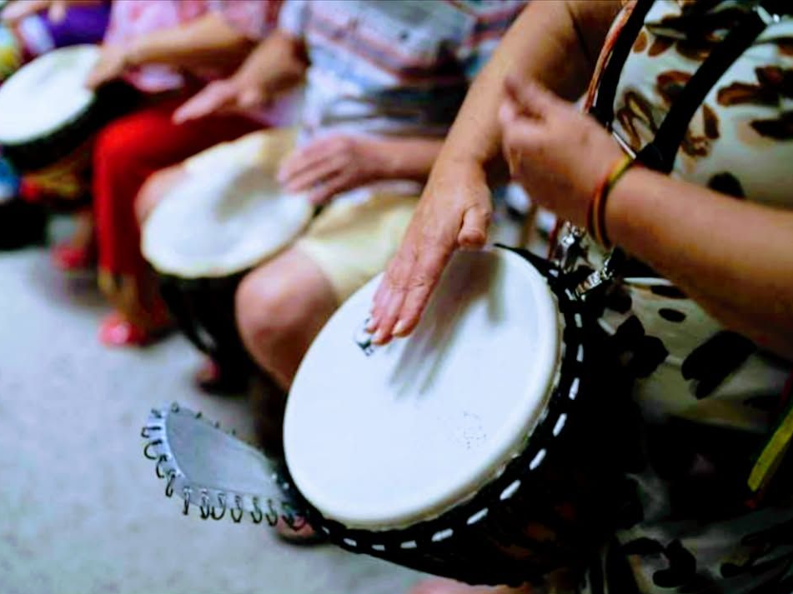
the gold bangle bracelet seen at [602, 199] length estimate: 0.08m
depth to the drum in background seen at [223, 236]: 2.02m
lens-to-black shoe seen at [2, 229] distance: 2.69m
